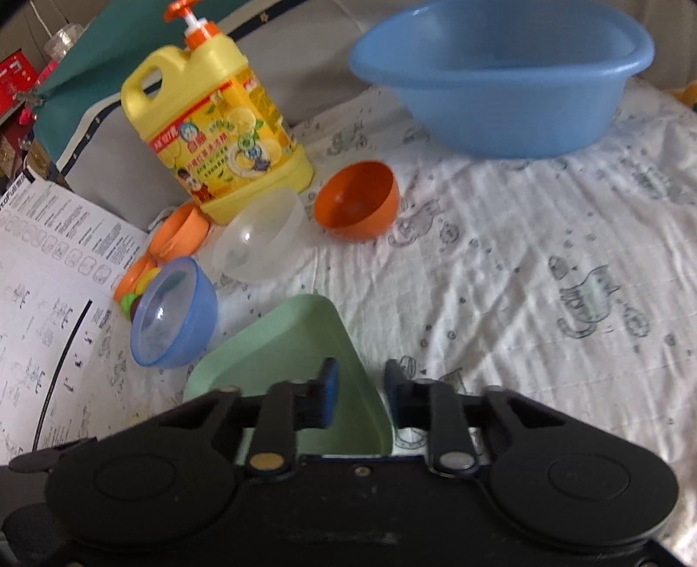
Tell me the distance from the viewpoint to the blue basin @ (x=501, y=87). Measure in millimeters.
It's roughly 144 millimeters from the lens.

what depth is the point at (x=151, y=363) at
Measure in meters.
Around 0.214 meters.

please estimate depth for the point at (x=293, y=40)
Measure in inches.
The camera is 13.1 inches from the point at (x=293, y=40).

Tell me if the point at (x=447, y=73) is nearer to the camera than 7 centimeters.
no

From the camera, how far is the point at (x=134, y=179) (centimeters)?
Maybe 50.6 centimeters.

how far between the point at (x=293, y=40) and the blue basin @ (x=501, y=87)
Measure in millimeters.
roughly 336 millimeters

